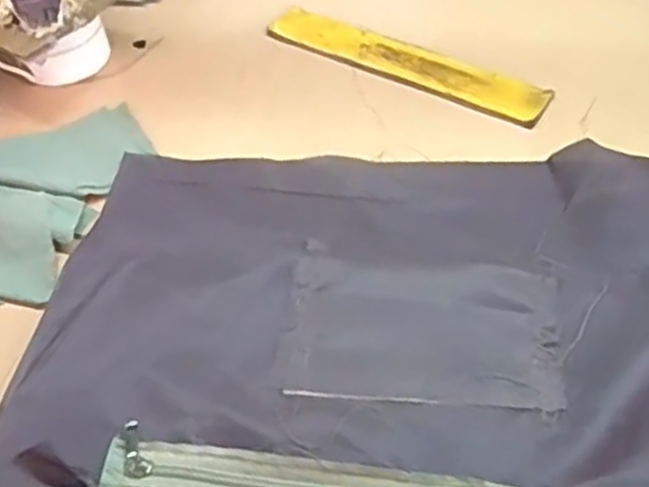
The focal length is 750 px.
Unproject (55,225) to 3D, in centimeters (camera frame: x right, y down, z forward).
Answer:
(-20.1, -1.4, 56.2)

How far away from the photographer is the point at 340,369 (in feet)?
1.499

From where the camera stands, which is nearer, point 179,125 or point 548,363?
point 548,363

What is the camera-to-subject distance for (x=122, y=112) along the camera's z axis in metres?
0.662

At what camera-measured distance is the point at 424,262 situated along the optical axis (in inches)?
19.94

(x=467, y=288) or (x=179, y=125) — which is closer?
(x=467, y=288)

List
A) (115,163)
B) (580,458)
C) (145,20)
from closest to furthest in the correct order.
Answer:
(580,458)
(115,163)
(145,20)

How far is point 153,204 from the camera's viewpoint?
569 mm

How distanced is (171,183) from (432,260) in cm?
21.9

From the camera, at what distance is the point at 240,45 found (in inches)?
28.19

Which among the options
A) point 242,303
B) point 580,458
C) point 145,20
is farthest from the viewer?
point 145,20

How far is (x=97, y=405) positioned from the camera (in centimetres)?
44.6

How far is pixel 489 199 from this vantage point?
55.3 cm

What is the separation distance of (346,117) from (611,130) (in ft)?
0.713

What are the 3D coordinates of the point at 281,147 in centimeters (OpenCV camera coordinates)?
(-3.5, -8.0, 62.3)

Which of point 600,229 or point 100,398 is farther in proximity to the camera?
point 600,229

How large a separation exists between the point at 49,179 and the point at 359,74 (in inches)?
11.00

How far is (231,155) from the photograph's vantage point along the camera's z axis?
0.619 m

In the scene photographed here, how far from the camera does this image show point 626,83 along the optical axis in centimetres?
63.8

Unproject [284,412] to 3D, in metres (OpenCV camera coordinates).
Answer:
(-0.023, 0.099, 0.441)

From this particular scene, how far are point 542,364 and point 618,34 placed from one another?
0.382m

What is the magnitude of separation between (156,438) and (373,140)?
0.991 feet

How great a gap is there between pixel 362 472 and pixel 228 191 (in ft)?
0.834
